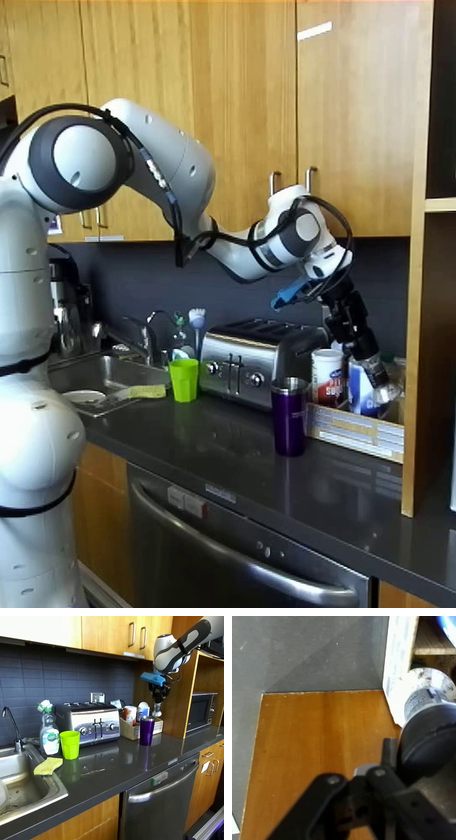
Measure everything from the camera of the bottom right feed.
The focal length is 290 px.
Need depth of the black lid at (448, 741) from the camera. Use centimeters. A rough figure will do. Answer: About 13 centimeters.
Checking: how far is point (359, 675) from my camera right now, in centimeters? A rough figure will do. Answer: About 42 centimeters.
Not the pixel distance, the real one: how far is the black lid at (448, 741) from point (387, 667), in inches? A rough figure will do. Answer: About 11 inches.
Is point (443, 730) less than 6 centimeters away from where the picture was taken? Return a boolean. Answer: False
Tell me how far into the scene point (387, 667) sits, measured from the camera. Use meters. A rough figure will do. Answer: About 0.38 meters.
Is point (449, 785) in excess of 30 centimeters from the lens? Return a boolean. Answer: False
